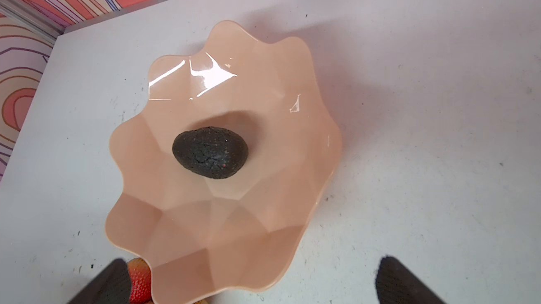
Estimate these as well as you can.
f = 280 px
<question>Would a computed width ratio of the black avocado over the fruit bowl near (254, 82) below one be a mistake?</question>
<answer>no</answer>
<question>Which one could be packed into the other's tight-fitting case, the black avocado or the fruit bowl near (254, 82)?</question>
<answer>the black avocado</answer>
